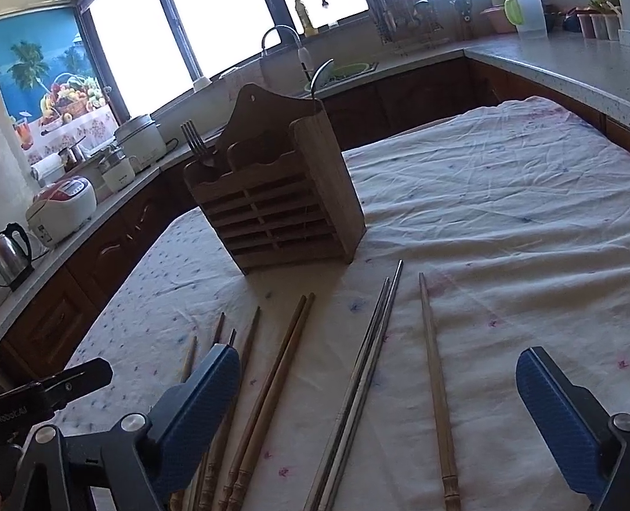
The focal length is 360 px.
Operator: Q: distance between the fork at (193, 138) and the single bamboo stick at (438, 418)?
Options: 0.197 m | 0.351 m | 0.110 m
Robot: 0.351 m
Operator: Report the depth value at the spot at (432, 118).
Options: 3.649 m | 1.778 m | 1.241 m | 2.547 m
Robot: 1.241 m
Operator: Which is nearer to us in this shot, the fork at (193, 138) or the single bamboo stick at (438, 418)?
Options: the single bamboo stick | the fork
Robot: the single bamboo stick
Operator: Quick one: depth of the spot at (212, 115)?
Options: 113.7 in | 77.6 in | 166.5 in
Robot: 77.6 in
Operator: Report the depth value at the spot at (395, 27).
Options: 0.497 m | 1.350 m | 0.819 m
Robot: 1.350 m
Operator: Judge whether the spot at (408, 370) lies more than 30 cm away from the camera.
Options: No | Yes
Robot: No
